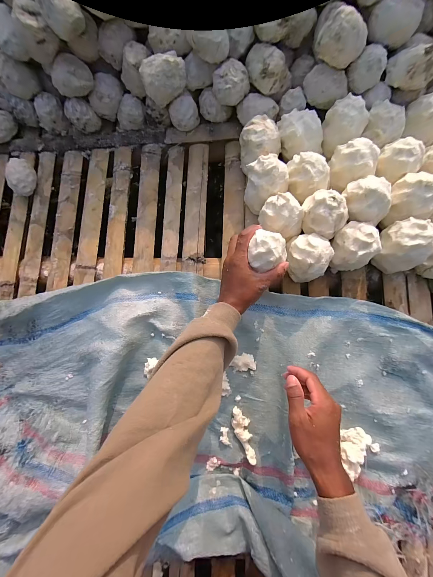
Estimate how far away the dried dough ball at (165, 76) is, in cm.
47.3
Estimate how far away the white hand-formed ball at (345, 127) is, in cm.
47.9
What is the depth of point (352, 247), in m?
0.418
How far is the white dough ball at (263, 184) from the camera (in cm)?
49.5
